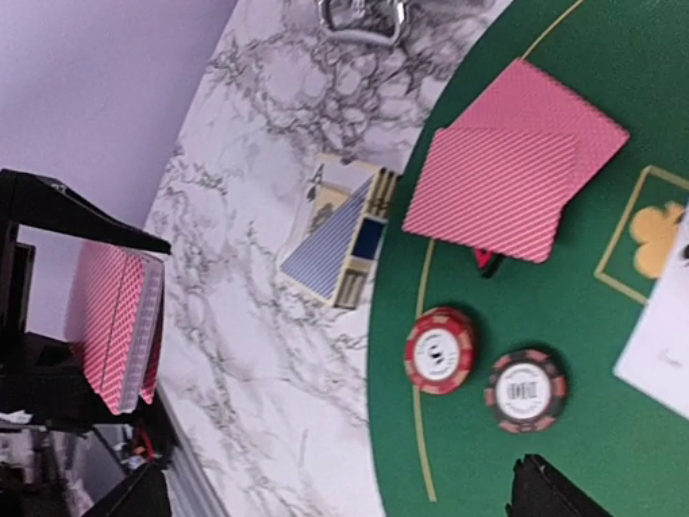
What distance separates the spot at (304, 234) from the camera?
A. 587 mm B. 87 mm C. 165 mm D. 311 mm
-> D.
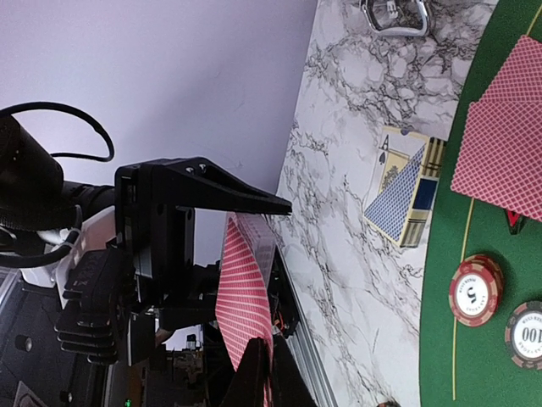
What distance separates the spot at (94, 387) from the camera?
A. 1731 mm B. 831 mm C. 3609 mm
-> C.
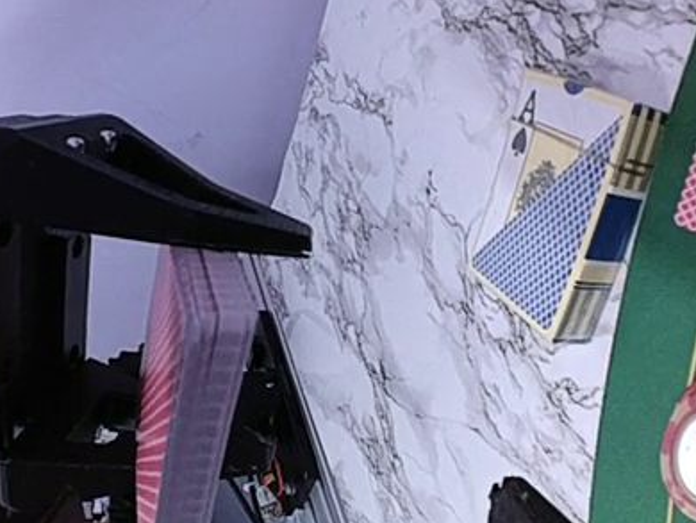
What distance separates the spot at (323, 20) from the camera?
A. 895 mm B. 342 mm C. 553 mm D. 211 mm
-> C.
